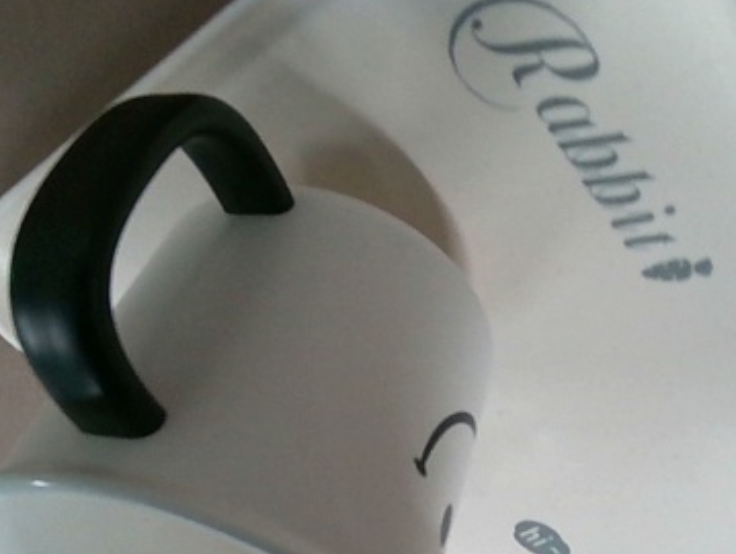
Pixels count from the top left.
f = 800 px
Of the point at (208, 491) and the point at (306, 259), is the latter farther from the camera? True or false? true
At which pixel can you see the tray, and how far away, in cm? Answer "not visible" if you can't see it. (722, 399), 21.9 centimetres
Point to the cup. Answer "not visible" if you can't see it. (273, 423)
